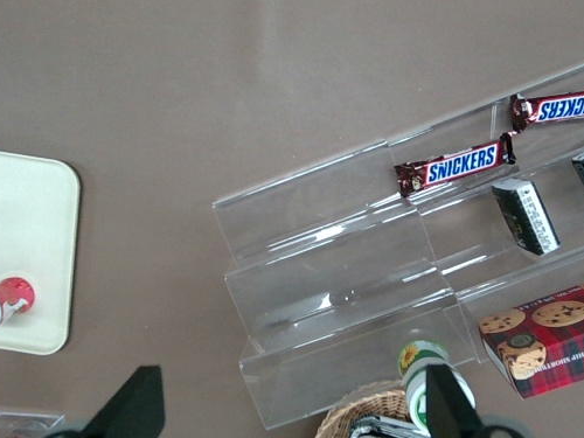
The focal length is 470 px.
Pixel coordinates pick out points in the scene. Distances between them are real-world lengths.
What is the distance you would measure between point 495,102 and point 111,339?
57.4cm

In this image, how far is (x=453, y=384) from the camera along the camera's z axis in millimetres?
125

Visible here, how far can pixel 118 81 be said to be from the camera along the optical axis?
1.919ft

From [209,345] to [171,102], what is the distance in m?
0.316

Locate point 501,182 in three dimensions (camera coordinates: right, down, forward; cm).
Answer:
(23.6, -4.1, 50.6)

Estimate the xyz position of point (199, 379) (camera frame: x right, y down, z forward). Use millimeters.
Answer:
(-122, 212, 632)

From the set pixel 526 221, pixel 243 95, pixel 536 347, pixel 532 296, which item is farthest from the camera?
pixel 243 95

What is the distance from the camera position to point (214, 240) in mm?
603

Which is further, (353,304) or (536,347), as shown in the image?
(353,304)

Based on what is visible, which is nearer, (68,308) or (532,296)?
(532,296)

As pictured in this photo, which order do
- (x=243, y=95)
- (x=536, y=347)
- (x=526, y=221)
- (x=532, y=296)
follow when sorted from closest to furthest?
1. (x=536, y=347)
2. (x=526, y=221)
3. (x=532, y=296)
4. (x=243, y=95)

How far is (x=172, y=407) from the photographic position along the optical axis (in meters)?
0.639

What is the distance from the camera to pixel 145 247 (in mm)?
611

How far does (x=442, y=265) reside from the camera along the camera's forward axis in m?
0.587

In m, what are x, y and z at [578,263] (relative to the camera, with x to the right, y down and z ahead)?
(0.325, 0.051, 0.506)

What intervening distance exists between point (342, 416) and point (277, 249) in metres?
0.224

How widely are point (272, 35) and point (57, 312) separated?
0.445 meters

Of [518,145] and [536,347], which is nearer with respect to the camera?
[536,347]

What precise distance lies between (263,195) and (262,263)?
0.086 m

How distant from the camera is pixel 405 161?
1.827ft

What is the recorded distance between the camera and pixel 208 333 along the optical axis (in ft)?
2.045

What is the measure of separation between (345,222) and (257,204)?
112 millimetres

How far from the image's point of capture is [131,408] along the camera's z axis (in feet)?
0.404
